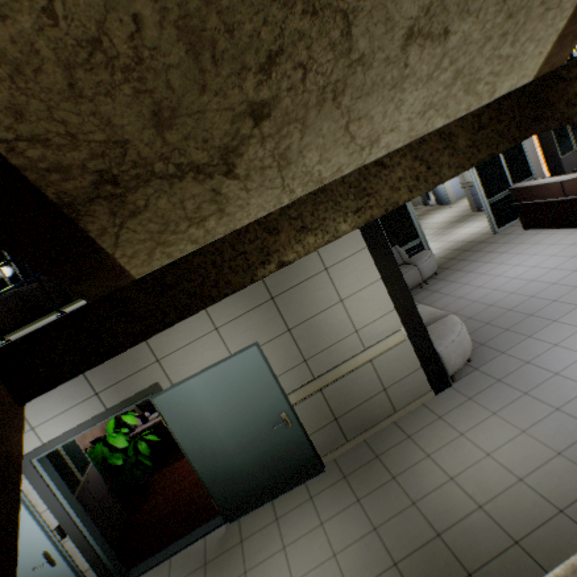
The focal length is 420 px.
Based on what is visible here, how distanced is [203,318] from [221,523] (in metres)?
2.84

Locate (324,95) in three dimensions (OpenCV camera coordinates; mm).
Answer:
(132, -695, 1503)

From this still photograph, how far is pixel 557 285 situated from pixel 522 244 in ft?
9.53

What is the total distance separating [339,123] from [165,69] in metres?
0.78

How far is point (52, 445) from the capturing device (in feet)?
17.1

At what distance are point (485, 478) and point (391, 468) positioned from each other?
1155 mm

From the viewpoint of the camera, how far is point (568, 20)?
6.12ft

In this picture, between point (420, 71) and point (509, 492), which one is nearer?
point (420, 71)

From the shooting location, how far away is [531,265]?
8653mm

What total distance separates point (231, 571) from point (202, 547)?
0.77 m

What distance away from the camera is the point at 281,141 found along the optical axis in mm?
1602

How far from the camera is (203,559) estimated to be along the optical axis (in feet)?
17.6

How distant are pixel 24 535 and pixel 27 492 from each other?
47 centimetres

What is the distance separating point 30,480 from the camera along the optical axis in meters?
5.21

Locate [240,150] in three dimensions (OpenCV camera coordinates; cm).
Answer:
(-17, -50, 153)

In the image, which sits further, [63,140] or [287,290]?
[287,290]

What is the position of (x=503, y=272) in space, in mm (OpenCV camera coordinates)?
(4694, -368, 9011)

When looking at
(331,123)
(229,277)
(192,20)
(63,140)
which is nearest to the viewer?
(192,20)

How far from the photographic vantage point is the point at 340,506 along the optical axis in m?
5.04

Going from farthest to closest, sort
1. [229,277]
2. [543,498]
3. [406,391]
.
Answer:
[406,391] > [543,498] > [229,277]

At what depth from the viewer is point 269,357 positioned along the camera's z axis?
5611 mm

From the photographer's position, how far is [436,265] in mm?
10710

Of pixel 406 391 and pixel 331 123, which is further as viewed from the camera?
pixel 406 391
